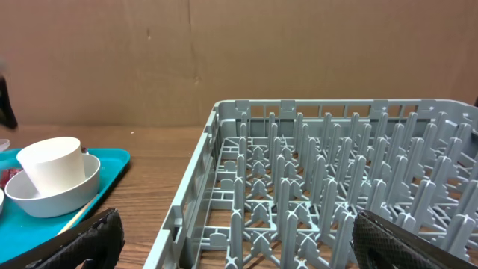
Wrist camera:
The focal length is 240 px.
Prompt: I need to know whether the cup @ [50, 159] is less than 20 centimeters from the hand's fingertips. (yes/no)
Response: no

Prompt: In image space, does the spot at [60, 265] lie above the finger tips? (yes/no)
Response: no

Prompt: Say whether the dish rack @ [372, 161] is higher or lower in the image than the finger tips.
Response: higher

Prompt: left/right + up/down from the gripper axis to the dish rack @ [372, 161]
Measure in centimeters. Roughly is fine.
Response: right by 22 centimeters, down by 13 centimeters

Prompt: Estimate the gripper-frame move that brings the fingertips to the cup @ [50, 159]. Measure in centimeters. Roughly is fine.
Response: left by 26 centimeters, down by 10 centimeters, forward by 21 centimeters

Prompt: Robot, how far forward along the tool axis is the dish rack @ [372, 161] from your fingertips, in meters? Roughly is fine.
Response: 0.27 meters

